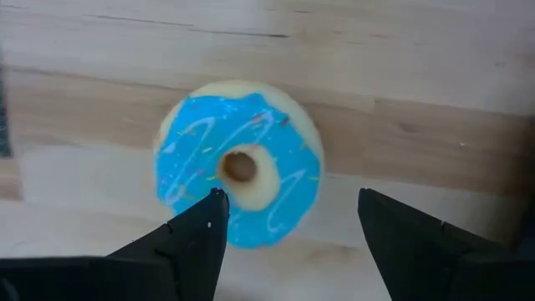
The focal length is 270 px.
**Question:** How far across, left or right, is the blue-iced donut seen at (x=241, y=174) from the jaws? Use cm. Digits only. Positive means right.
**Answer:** -2.4

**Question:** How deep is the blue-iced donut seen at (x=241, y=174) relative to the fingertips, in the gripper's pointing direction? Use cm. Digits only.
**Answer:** 2.7

